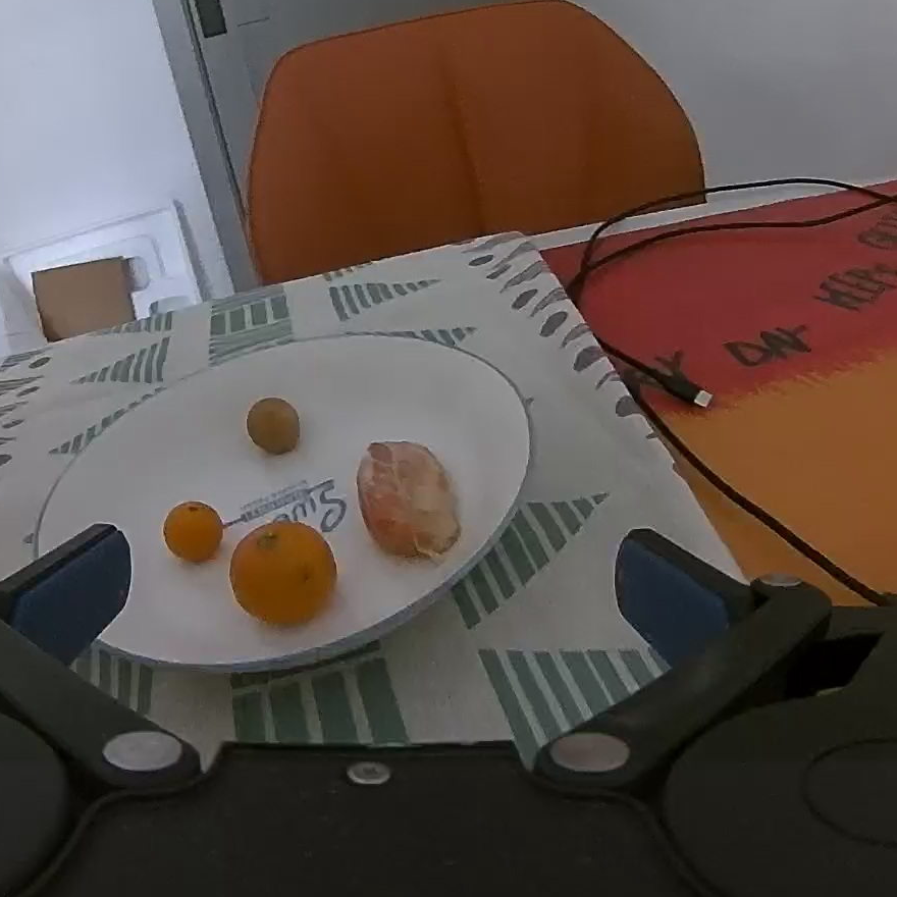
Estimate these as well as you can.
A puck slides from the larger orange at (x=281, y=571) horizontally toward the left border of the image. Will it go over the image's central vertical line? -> no
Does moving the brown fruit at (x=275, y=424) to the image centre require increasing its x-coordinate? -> yes
